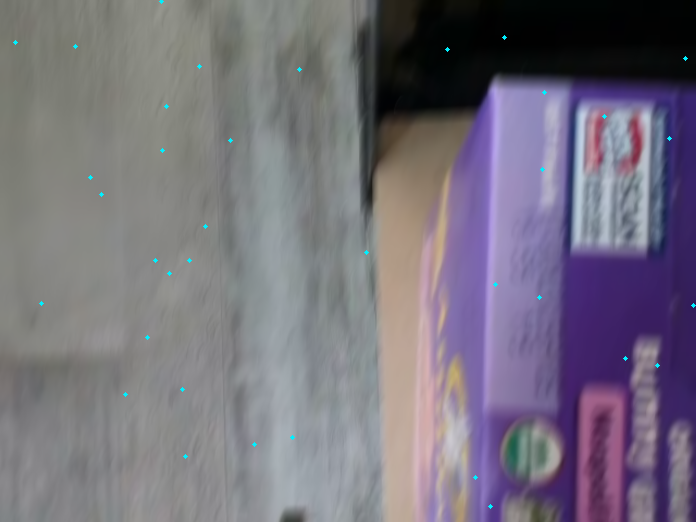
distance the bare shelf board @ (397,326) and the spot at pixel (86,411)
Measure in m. 0.197 meters
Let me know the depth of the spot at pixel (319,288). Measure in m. 0.389 meters
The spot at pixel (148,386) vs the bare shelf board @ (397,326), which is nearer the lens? the bare shelf board @ (397,326)
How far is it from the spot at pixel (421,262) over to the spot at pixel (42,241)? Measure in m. 0.230 meters
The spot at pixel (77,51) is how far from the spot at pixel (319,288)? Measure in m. 0.204 meters
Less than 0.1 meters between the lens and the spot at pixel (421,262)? nope
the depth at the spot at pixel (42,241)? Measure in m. 0.390 meters
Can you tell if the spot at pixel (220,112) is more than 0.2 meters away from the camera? yep
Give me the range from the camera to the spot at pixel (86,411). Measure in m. 0.383 meters
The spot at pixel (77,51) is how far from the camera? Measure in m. 0.398 meters
